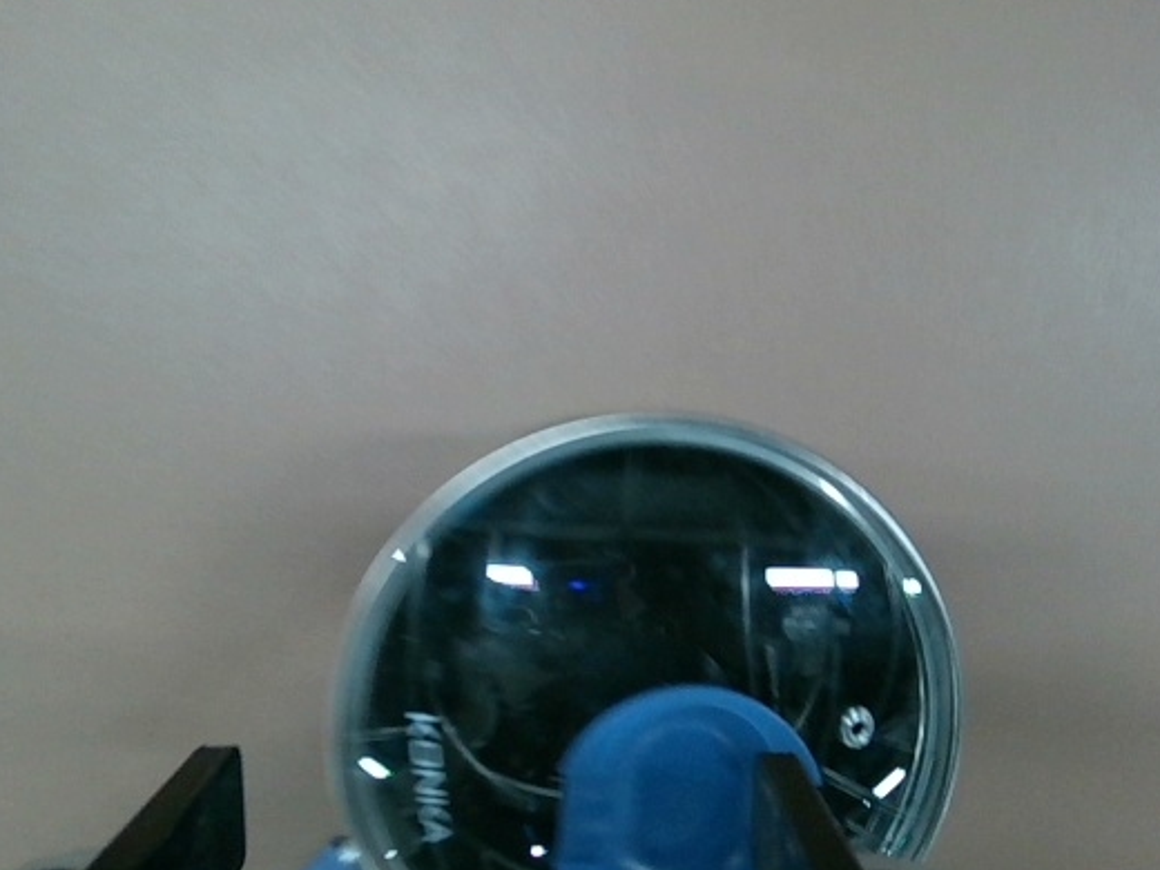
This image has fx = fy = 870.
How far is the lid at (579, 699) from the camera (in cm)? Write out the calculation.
Physical size ~ 16.9 cm
Endpoints: (341, 789), (924, 570)
Size in the image = sqrt((924 - 341)**2 + (789 - 570)**2) = 623 px
Distance = focal length * physical size / size in the image = 870 * 16.9 / 623 = 23.6 cm
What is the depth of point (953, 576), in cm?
32.5
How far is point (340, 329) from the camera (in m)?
0.305
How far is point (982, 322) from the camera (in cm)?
31.7
